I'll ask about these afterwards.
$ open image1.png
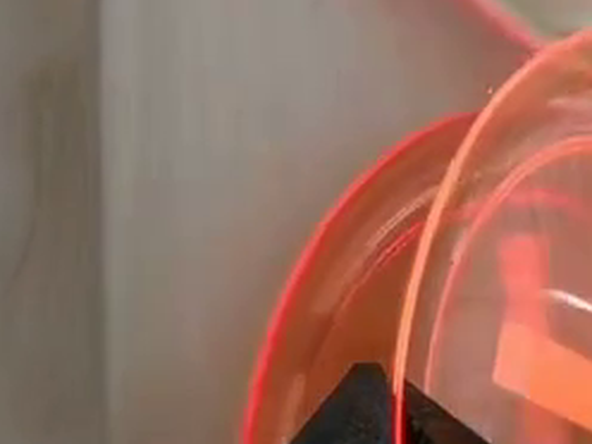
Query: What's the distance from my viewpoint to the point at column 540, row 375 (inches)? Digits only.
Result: 6
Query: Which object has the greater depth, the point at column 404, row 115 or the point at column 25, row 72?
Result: point at column 25, row 72
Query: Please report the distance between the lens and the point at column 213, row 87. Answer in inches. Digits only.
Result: 6
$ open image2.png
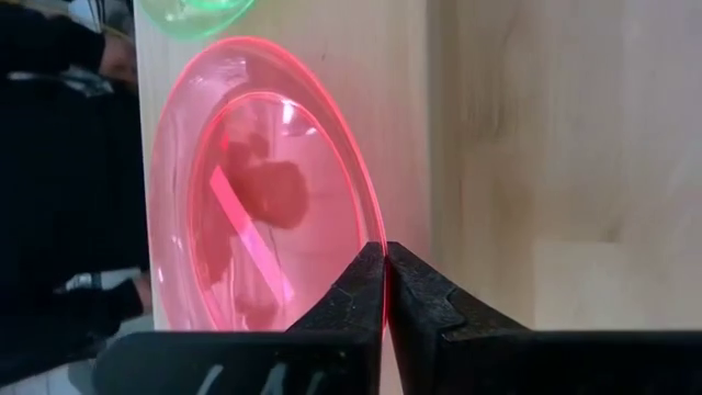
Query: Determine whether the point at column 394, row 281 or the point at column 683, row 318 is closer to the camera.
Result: point at column 394, row 281
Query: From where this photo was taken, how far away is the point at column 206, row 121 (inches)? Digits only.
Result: 7
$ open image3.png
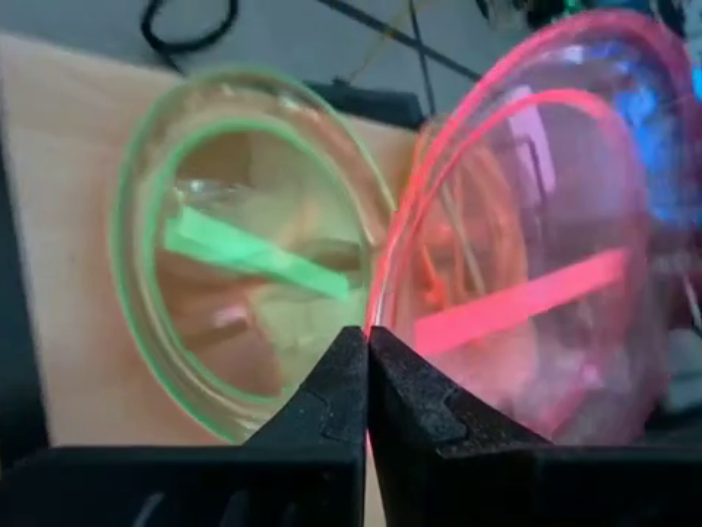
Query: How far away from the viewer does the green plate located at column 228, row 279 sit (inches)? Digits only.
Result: 7
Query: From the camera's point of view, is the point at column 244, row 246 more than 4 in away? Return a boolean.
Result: True
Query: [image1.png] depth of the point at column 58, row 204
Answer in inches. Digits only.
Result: 11
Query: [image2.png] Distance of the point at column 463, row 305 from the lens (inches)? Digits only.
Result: 3
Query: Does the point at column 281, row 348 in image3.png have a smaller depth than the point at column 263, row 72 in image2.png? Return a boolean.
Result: False
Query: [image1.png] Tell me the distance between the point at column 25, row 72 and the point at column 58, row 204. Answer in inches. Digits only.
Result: 2
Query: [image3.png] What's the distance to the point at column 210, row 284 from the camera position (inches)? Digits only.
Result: 6
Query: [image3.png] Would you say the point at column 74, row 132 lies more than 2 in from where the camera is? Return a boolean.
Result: True
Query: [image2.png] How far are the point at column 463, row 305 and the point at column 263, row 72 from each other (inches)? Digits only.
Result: 5
